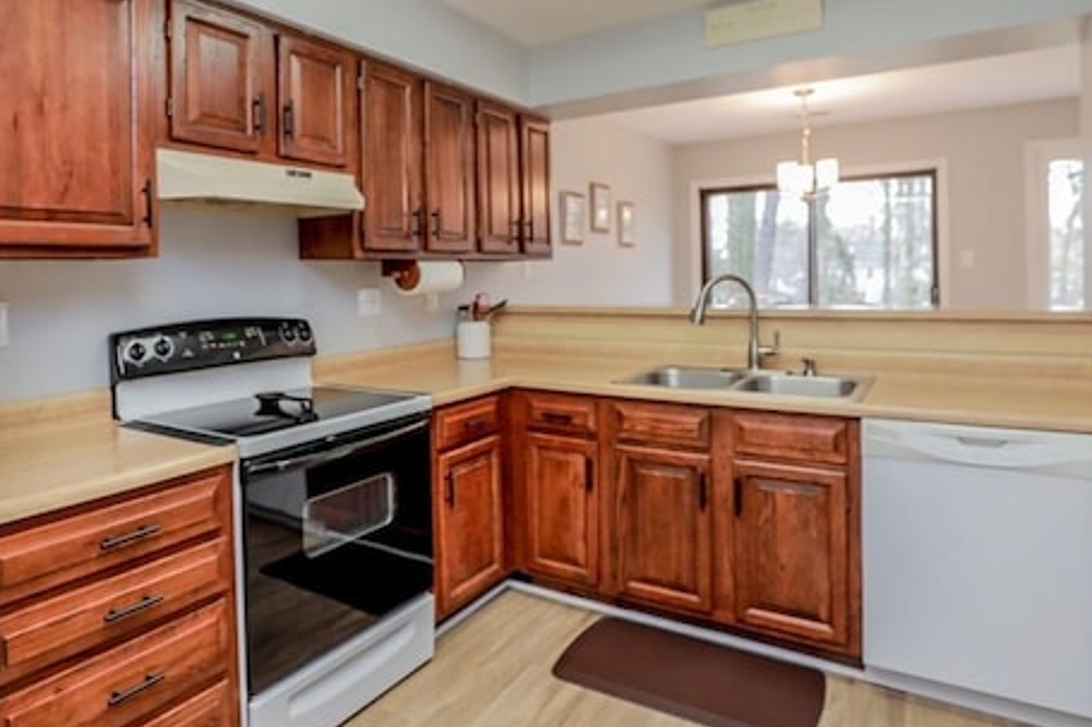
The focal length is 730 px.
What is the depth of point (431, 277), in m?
3.062
